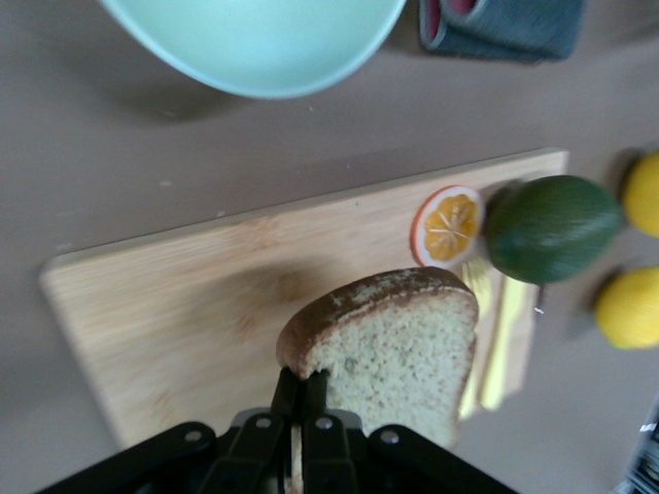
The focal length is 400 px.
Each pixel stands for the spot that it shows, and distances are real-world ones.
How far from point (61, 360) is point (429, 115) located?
245 millimetres

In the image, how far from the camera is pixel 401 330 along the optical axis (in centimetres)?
17.1

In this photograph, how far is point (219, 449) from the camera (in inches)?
4.44

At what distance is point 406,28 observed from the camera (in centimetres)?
21.4

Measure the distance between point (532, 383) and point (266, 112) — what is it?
396 millimetres

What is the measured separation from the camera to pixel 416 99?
0.23 metres

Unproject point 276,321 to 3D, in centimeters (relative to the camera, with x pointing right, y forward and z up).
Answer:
(-3.2, 23.2, -4.2)

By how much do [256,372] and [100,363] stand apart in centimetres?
8.4

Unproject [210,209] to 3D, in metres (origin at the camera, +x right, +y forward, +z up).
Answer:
(-0.063, 0.206, 0.020)

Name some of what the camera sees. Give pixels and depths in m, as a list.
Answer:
- yellow strip [504, 329]: 0.330 m
- green avocado [552, 228]: 0.230 m
- orange slice [447, 224]: 0.255 m

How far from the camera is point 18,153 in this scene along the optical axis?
16.3 centimetres

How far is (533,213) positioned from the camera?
0.767 feet

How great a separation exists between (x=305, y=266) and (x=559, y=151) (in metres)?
0.21

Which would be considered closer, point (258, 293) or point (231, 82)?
point (231, 82)

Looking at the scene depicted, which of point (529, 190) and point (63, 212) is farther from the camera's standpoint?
point (529, 190)

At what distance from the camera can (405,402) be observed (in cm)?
19.4

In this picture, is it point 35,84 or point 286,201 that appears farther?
point 286,201

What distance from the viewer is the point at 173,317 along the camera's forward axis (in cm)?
20.4
